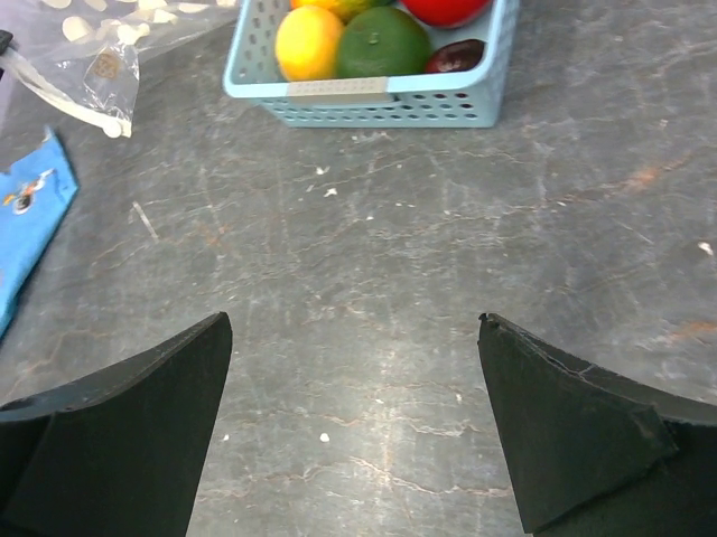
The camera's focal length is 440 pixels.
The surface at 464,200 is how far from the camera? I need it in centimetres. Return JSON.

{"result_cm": 32.9}

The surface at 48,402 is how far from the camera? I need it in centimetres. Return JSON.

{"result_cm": 7.5}

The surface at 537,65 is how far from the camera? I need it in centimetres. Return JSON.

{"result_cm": 32.5}

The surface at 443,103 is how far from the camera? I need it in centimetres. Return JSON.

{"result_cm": 30.2}

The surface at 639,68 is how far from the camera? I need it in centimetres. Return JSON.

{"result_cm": 29.5}

